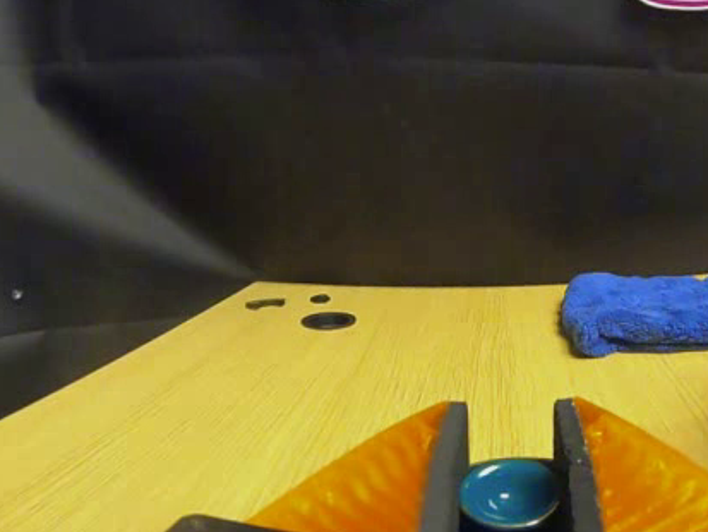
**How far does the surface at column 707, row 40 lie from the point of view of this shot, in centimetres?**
42.5 centimetres

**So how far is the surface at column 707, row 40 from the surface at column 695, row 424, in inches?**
17.1 inches

